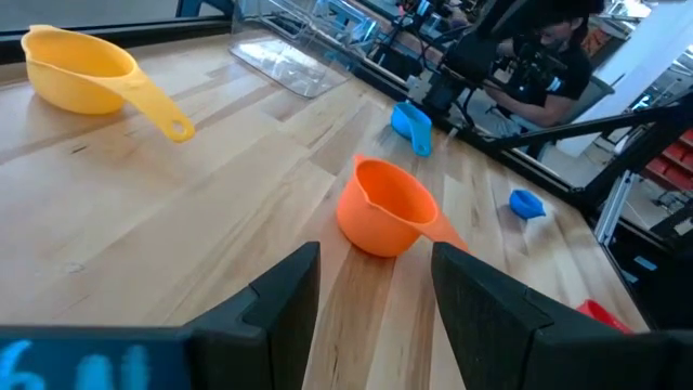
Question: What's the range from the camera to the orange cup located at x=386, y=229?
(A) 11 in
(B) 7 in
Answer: A

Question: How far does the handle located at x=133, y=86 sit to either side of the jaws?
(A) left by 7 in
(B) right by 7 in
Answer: A

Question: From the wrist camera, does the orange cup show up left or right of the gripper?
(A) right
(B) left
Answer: A

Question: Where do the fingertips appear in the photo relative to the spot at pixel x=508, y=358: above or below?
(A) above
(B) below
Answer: A

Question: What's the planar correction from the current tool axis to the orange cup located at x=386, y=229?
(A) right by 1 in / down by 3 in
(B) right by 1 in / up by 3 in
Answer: A

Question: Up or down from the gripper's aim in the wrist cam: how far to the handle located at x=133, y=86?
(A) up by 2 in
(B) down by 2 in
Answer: A

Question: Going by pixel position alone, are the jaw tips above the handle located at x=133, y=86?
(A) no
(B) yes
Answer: A

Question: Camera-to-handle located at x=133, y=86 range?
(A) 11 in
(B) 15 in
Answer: A

